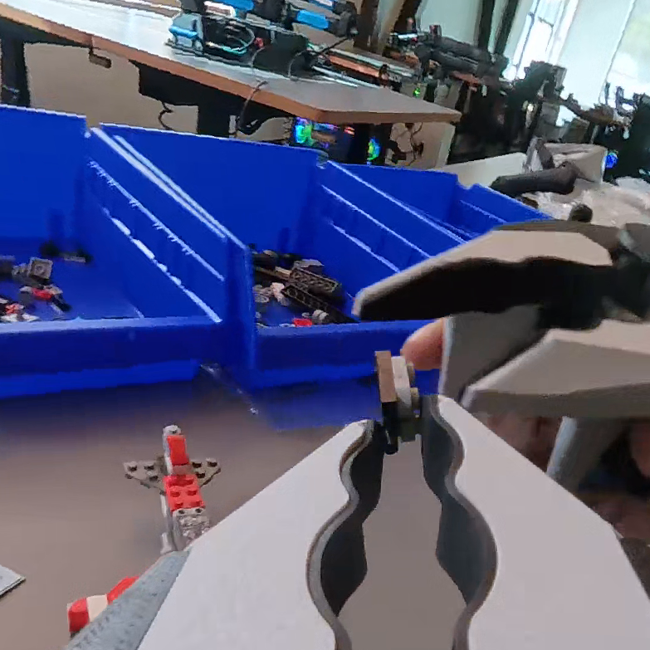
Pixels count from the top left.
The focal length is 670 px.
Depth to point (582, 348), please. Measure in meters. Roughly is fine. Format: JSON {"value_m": 0.15}
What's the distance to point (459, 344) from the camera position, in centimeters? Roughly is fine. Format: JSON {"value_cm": 21}
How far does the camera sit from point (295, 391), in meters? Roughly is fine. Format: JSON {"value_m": 0.50}
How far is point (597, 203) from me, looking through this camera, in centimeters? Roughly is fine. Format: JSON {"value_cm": 130}
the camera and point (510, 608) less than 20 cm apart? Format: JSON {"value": true}
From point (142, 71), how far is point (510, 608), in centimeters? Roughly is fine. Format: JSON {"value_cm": 241}
